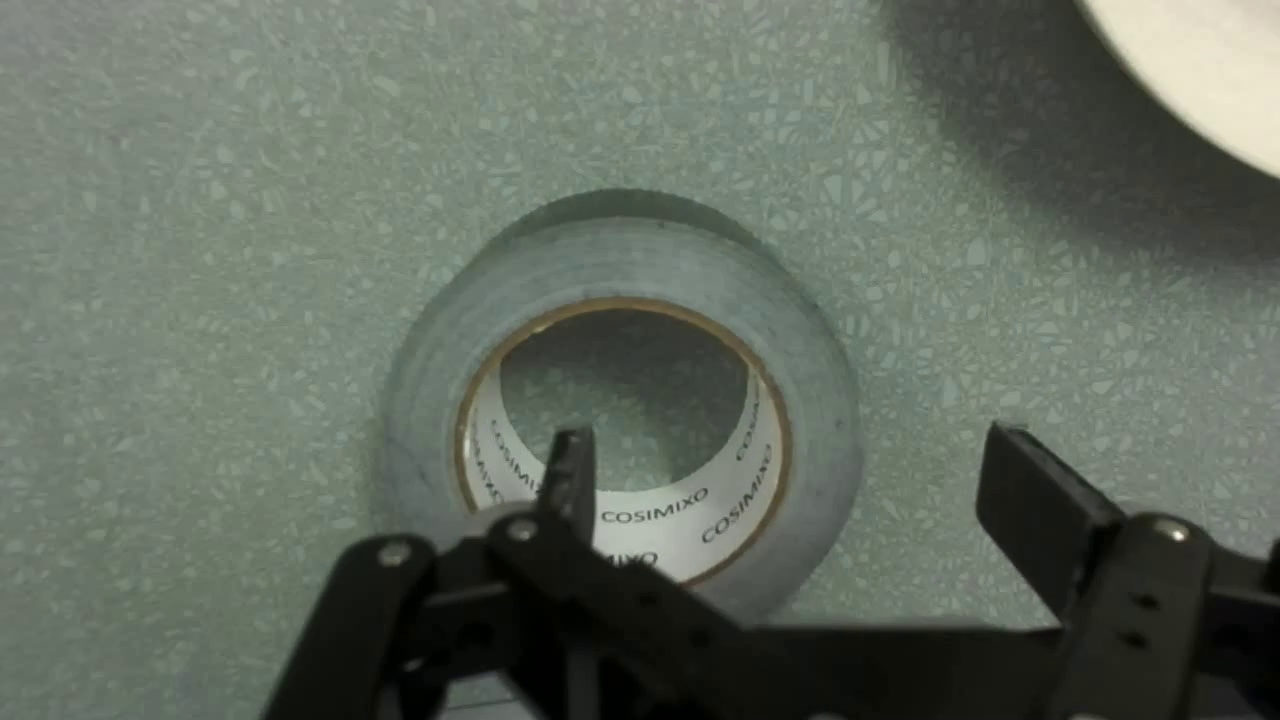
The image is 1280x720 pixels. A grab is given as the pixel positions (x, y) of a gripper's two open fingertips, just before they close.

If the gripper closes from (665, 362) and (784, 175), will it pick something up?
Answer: Yes

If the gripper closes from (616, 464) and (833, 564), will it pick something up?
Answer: Yes

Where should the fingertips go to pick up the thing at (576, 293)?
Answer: [[709, 386], [877, 376]]

